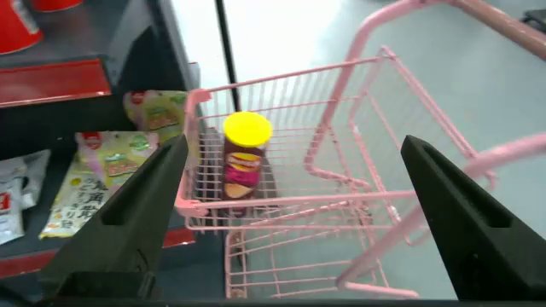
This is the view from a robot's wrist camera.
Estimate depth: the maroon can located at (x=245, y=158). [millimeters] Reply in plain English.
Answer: The depth of the maroon can located at (x=245, y=158) is 408 millimeters.
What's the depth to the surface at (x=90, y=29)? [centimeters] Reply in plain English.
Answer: The range from the camera to the surface at (x=90, y=29) is 36.5 centimeters.
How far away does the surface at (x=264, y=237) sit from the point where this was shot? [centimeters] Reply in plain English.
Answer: From where the picture was taken, the surface at (x=264, y=237) is about 107.4 centimeters away.
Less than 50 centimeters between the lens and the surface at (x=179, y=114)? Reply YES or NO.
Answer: NO
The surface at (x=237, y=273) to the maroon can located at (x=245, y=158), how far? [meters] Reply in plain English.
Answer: A straight line from the surface at (x=237, y=273) to the maroon can located at (x=245, y=158) would be 0.674 meters long.
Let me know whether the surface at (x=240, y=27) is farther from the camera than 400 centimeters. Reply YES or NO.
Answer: NO
